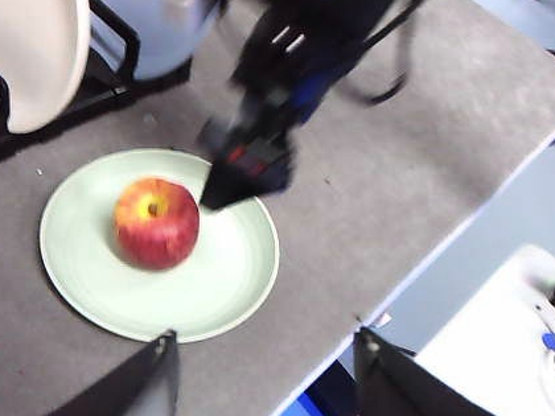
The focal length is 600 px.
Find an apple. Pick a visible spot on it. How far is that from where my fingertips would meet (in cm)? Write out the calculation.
Where the fingertips would meet: at (266, 349), depth: about 13.3 cm
Apple: at (156, 213), depth: about 47.1 cm
Forward = object depth - fingertip depth = 47.1 - 13.3 = 33.8 cm
Right of the fingertips: about -8.7 cm
Down from the fingertips: about -3.9 cm
Straight-line distance = sqrt(forward^2 + right^2 + down^2) = sqrt(33.8^2 + (-8.7)^2 + (-3.9)^2) = 35.1 cm
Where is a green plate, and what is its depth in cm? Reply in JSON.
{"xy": [200, 299], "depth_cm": 50.2}
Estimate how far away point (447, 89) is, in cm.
79.0
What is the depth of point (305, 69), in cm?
36.5
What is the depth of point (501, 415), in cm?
51.2
